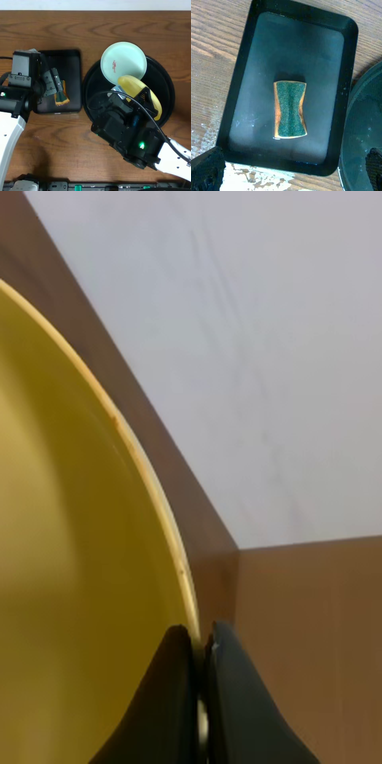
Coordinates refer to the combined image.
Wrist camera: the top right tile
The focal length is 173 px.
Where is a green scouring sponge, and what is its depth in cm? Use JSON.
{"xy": [290, 108], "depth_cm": 27.7}
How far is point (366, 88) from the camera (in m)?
0.328
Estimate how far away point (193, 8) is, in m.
0.299
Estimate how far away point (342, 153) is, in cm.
30.6
